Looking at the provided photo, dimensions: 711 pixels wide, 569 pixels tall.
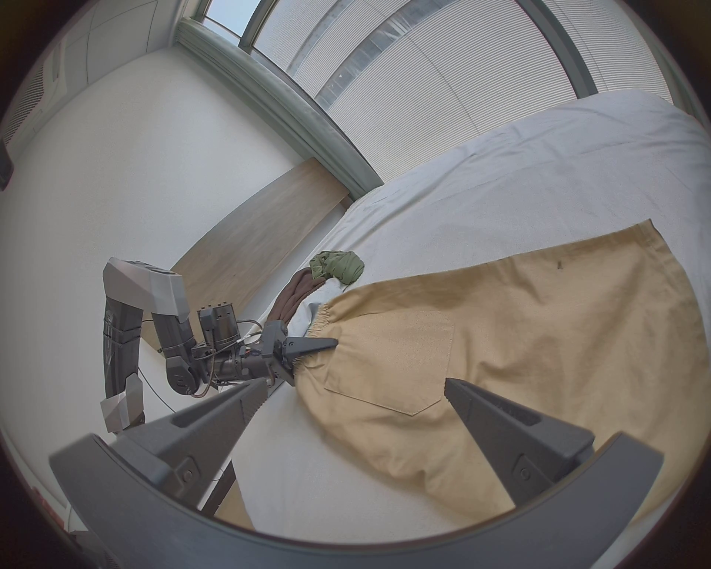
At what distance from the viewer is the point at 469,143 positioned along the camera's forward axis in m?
0.670

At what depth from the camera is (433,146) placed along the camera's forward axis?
951mm

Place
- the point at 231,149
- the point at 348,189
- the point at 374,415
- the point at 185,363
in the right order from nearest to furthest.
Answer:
the point at 374,415, the point at 185,363, the point at 231,149, the point at 348,189

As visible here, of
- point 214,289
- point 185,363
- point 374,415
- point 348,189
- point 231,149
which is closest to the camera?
point 374,415

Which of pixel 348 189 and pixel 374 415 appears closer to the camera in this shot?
pixel 374 415

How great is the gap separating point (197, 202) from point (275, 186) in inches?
18.19

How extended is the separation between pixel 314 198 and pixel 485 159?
101.5 cm

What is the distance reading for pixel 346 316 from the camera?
297 mm

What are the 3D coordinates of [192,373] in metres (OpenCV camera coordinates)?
(-0.248, 0.135, 0.222)

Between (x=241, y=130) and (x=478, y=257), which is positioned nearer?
(x=478, y=257)

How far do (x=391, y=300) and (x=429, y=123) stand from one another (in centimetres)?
119.4

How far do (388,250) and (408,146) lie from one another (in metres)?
1.004

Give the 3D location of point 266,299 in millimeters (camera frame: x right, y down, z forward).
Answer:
(-465, 74, 958)

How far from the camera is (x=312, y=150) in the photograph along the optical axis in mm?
1175

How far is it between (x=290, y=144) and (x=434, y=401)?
1.662m

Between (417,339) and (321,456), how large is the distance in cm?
19.4

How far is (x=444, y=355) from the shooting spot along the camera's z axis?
6.81 inches

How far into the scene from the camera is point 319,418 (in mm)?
185

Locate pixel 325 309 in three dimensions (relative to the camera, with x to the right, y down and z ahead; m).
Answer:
(-0.049, 0.041, 0.320)

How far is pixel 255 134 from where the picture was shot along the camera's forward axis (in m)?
1.041

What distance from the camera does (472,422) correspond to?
0.199ft

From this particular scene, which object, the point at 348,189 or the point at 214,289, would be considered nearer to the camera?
the point at 214,289

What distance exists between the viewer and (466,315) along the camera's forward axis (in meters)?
0.190
